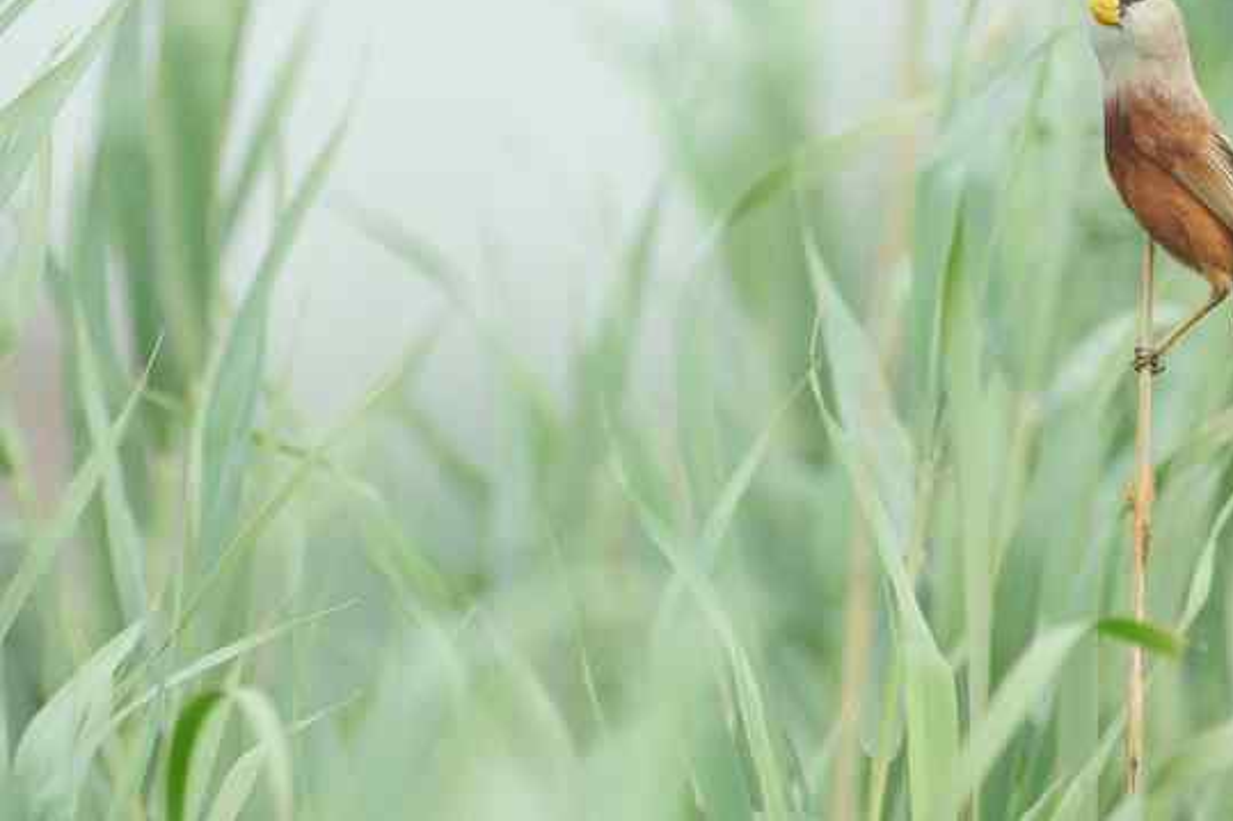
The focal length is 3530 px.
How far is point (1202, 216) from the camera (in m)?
1.079
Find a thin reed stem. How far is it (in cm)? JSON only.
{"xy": [1142, 529], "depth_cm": 111.4}
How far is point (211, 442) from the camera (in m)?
1.419
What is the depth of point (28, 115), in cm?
138.8
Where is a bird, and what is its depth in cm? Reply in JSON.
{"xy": [1213, 220], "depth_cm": 107.9}
